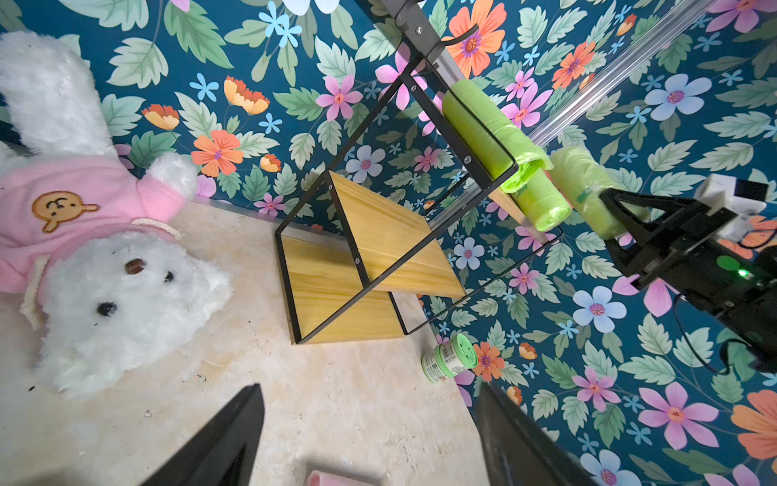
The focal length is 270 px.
Q: What lateral offset separates the lime green roll at pixel (543, 205) from the gripper's fingertips (inches)? Format: JSON Count left as positive.
A: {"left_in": -7.7}
Q: how far do the fingers have to go forward to get to the lime green roll at pixel (543, 205)
Answer in inches. Format: JSON
A: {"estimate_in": 9.4}
